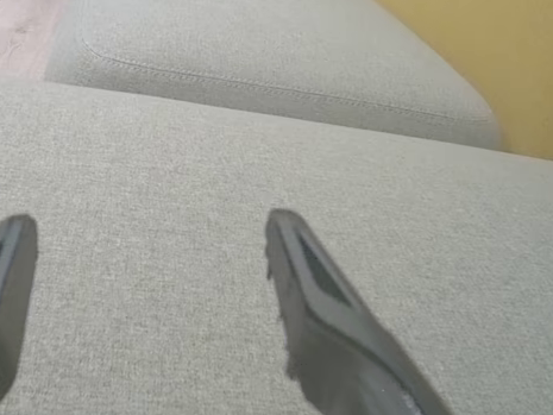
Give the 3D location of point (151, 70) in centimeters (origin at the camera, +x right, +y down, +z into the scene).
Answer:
(-13.7, -15.3, 62.9)

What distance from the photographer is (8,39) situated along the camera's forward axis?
1403 millimetres

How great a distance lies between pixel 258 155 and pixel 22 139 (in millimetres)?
164

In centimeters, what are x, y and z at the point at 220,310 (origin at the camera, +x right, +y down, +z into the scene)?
(-2.7, 4.8, 27.6)

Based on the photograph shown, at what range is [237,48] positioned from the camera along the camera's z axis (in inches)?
27.17

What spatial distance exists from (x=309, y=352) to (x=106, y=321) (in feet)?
0.600

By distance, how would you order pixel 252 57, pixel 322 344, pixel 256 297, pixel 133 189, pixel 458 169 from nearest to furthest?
pixel 322 344, pixel 256 297, pixel 133 189, pixel 458 169, pixel 252 57

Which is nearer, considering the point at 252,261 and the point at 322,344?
the point at 322,344

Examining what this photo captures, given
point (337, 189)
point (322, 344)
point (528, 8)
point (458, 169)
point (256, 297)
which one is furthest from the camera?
point (528, 8)

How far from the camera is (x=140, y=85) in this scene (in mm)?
624

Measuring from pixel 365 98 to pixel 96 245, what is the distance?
491mm

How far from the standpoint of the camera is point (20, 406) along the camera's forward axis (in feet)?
0.678

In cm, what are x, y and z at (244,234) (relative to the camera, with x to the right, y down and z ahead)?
(-1.8, 1.5, 32.6)

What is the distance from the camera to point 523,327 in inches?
13.14

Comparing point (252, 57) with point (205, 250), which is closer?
point (205, 250)

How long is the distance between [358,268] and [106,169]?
157 mm

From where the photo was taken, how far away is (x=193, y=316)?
10.52 inches

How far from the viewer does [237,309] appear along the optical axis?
0.279 m

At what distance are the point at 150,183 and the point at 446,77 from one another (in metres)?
0.581

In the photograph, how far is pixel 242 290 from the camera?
0.291 m

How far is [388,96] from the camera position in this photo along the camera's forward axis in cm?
72.7
